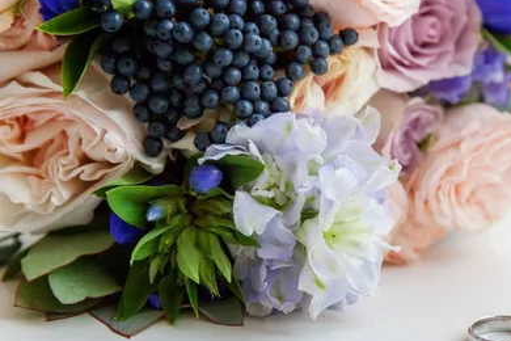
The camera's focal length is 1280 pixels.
How far is the point at x=353, y=42 from the green leaf located at x=63, y=252?
Answer:
The distance of the point at x=353, y=42 from the green leaf located at x=63, y=252 is about 109 millimetres.
ok so the peach rose located at x=474, y=168 and the cluster of dark blue berries located at x=216, y=30, which one is further away from the camera in this shot
Answer:
Seen from the camera, of the peach rose located at x=474, y=168 and the cluster of dark blue berries located at x=216, y=30 the further one is the peach rose.
What distance separates the point at x=252, y=160 from the camera?
Answer:
The camera is separated from the point at x=252, y=160 by 368 millimetres.
Tell me the distance between the camera and the green leaf located at x=63, y=252.
Answer:
In camera coordinates, the green leaf located at x=63, y=252 has a depth of 387 millimetres.
I'd like the distance from the camera to the point at x=191, y=332.
Answer:
Seen from the camera, the point at x=191, y=332 lies at a depth of 382 millimetres.
Checking: how far is the point at x=252, y=160 from the cluster of dark blue berries located at x=216, y=30?
Answer:
The straight-line distance between the point at x=252, y=160 and the cluster of dark blue berries located at x=216, y=30 is 39 millimetres.
